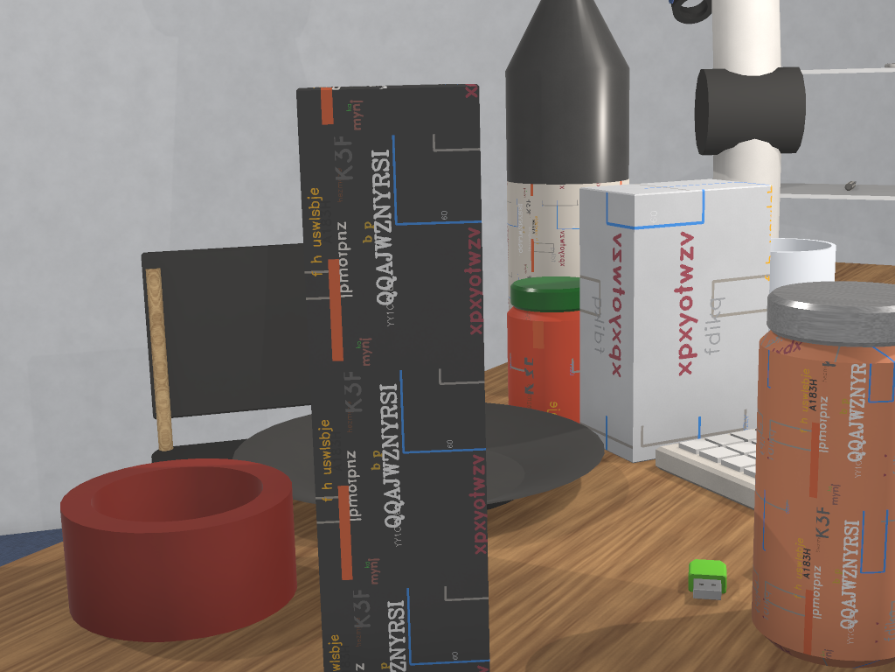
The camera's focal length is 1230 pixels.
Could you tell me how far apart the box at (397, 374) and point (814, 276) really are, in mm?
514

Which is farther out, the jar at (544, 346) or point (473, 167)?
jar at (544, 346)

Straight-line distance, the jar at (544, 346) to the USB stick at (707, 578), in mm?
264

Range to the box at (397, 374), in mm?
428

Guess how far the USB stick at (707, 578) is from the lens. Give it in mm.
547

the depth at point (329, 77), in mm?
3300

